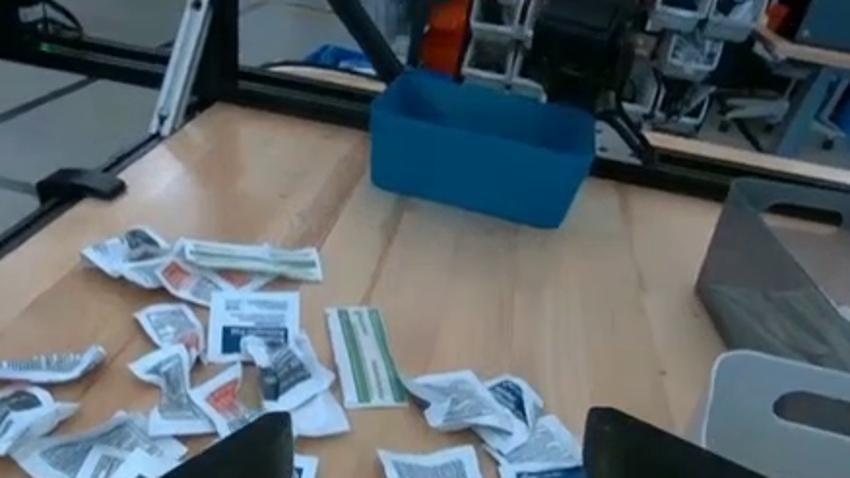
Q: With x counting up from the image's left edge, would assigning the white printed packet @ 59,368's x to the green-striped strip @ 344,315 by mistake give an x that is too small or too large?
A: too small
Q: If I drag the green-striped strip straight away from the white printed packet @ 59,368, which way does it move in the image, right or left?
A: right
